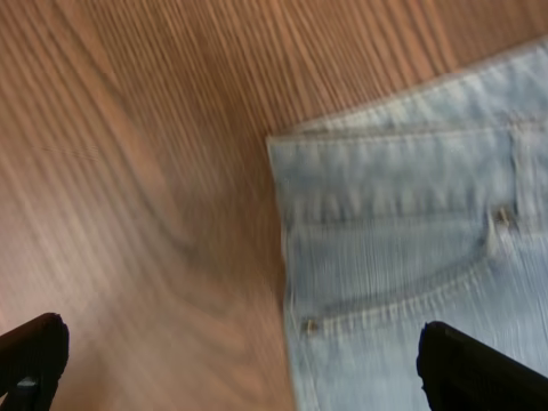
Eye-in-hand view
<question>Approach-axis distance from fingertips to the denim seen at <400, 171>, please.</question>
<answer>0.112 m.</answer>
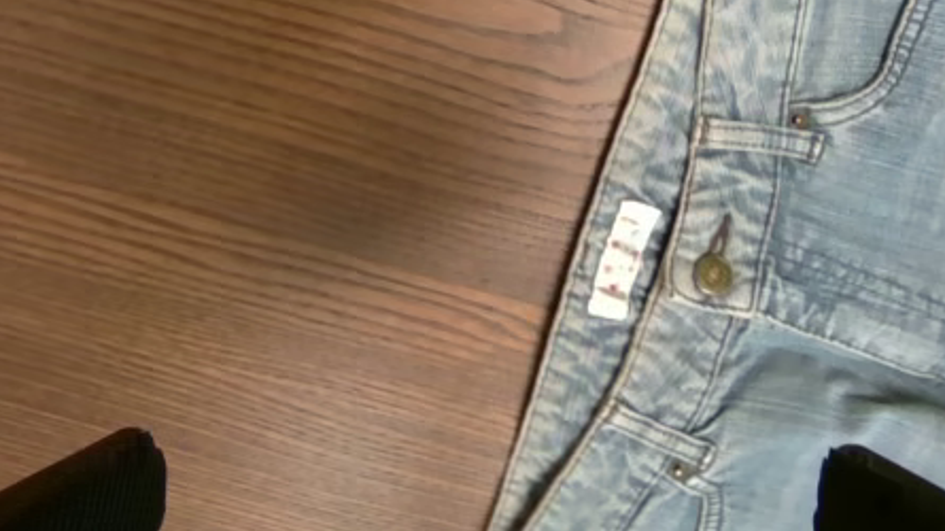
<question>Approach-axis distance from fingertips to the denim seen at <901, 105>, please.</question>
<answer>0.213 m.</answer>
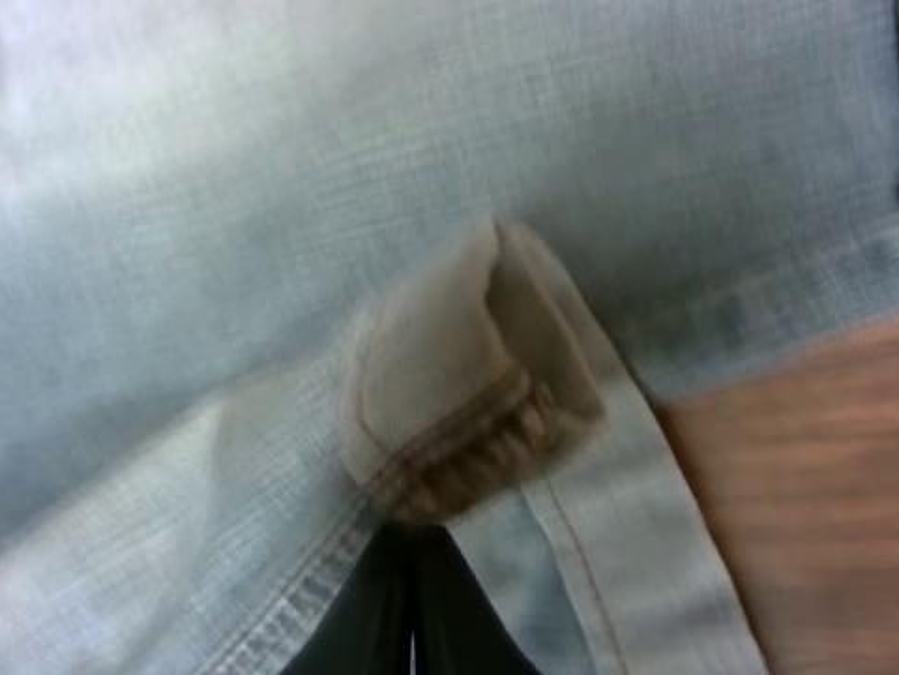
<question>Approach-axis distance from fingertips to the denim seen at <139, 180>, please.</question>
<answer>0.096 m.</answer>
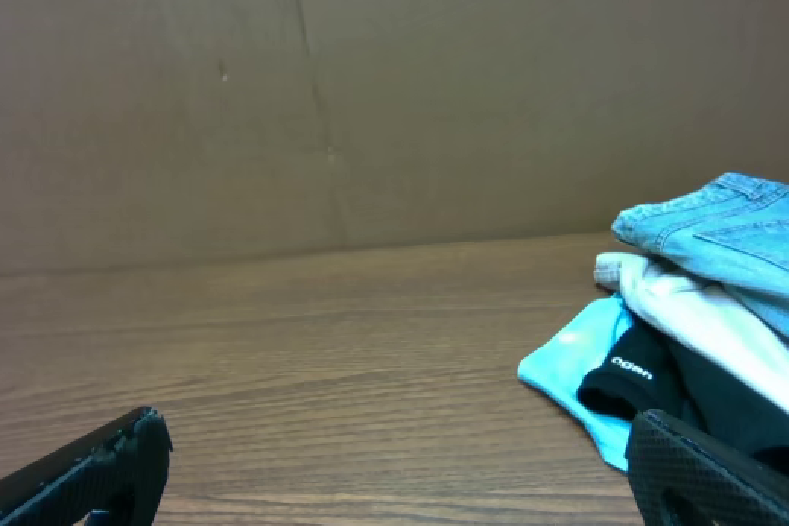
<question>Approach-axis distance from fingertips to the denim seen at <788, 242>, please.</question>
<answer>0.289 m.</answer>
